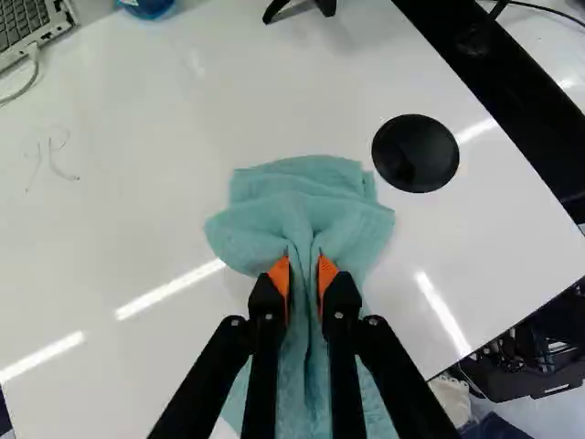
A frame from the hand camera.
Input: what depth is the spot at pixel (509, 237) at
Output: Somewhere near 0.210 metres.
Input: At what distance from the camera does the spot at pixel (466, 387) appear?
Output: 0.759 metres.
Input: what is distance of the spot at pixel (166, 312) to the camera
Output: Maybe 0.213 metres.
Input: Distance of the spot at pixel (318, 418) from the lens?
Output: Maybe 0.163 metres.
